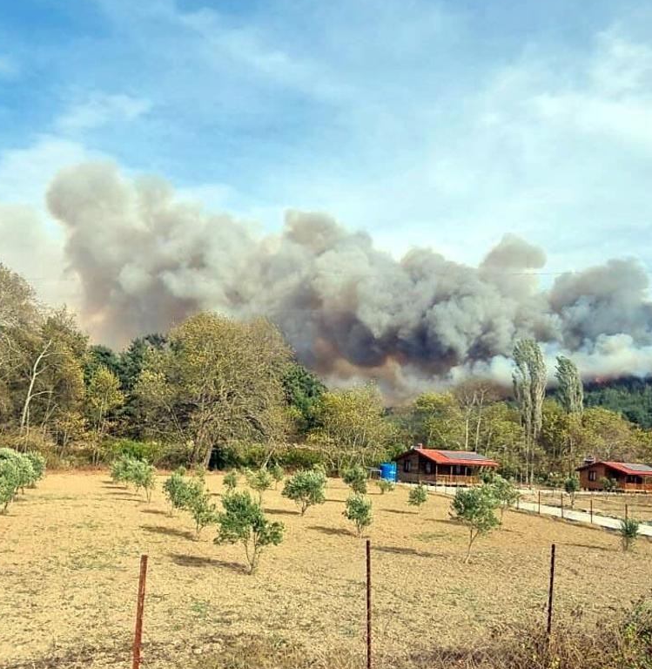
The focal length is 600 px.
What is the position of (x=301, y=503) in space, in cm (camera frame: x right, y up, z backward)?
(-121, -838, -2968)

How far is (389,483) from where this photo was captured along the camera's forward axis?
4147 centimetres

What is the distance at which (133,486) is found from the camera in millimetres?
35513

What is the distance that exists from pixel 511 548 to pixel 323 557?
7325mm

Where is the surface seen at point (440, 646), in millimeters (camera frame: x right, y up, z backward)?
(1791, -4869, -9365)

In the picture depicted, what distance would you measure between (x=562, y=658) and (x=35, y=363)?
1907 inches

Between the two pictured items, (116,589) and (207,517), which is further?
(207,517)

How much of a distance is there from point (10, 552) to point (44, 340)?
4108 centimetres

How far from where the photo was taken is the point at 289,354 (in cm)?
5791

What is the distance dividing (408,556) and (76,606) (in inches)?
411

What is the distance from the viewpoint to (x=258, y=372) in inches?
2158

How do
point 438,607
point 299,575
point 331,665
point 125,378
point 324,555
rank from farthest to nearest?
1. point 125,378
2. point 324,555
3. point 299,575
4. point 438,607
5. point 331,665

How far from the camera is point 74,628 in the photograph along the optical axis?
9.52 metres

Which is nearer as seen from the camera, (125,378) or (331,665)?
(331,665)

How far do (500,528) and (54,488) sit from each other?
74.7 feet

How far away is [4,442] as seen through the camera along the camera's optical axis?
149ft

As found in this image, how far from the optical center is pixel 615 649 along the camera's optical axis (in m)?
8.08

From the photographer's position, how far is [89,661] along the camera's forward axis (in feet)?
26.7

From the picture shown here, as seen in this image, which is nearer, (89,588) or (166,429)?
(89,588)

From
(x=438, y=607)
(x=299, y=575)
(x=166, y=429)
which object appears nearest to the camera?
(x=438, y=607)

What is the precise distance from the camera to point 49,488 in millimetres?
31790

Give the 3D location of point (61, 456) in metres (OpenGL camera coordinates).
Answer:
(-22.80, -10.49, -51.70)

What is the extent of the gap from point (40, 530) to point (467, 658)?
1513 centimetres
